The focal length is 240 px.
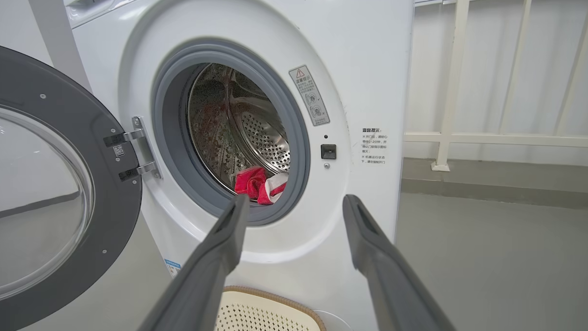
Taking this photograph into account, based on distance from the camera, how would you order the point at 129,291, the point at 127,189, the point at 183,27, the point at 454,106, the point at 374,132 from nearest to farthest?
the point at 374,132, the point at 183,27, the point at 127,189, the point at 129,291, the point at 454,106

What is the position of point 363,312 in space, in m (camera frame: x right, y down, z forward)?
(0.130, 0.276, 0.425)

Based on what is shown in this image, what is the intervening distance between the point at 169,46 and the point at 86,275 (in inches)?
18.17

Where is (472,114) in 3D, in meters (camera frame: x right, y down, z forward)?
(0.863, -0.247, 1.172)

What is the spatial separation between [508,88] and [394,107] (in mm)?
1137

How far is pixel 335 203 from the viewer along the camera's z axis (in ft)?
1.25

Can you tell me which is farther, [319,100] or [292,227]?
[292,227]

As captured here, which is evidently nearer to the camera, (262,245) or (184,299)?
(184,299)

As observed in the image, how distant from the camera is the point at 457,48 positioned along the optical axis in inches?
38.31

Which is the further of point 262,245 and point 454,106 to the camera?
point 454,106

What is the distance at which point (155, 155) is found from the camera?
1.705ft

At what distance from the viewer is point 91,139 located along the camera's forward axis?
0.42 metres

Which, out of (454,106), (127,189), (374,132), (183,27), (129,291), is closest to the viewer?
(374,132)

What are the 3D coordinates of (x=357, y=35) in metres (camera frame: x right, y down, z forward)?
(0.069, -0.143, 0.271)

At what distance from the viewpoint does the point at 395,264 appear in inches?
2.77

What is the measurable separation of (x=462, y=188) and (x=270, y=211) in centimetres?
98.9

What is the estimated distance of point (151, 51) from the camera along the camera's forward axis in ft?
1.36

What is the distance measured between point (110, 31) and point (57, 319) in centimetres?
85.1

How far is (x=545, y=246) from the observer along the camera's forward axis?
74.1 cm

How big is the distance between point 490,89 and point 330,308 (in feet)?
4.06

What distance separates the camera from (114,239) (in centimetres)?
46.8

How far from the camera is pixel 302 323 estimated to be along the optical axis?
0.48 metres

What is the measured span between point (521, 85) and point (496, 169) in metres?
0.38
